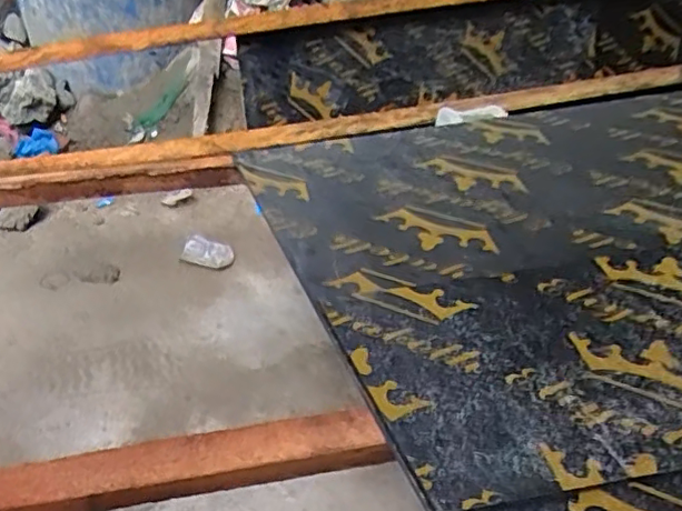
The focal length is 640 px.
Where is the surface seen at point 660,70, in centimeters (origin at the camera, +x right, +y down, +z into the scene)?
(72.7, -43.3, 182.0)

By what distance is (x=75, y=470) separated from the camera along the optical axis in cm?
55.8

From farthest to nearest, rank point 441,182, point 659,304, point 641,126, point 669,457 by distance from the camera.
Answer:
1. point 641,126
2. point 441,182
3. point 659,304
4. point 669,457

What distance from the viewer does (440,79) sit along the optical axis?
174.5 centimetres

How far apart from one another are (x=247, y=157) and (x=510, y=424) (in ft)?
2.04

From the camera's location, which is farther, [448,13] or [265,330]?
[448,13]

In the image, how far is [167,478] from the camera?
57.3cm

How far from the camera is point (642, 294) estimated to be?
2.877ft

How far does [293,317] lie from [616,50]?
1146 millimetres

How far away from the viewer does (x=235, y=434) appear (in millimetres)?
625

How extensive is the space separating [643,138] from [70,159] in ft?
3.66

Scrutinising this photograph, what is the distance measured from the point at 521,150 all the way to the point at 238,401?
0.61 meters

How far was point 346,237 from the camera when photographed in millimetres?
911

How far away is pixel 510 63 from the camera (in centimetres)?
176.3

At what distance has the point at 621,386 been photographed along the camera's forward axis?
739 millimetres

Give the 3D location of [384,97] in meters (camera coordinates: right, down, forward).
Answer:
(0.088, -0.390, 1.708)

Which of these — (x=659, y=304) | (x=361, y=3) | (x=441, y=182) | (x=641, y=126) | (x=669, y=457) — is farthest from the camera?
(x=361, y=3)

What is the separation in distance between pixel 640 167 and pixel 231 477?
0.83 m

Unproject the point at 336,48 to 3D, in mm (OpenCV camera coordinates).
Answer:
(-28, -491, 1617)

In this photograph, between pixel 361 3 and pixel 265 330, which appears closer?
pixel 265 330

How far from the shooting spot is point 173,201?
4.764ft

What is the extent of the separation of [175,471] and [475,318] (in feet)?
1.29

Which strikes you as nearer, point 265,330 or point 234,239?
point 265,330
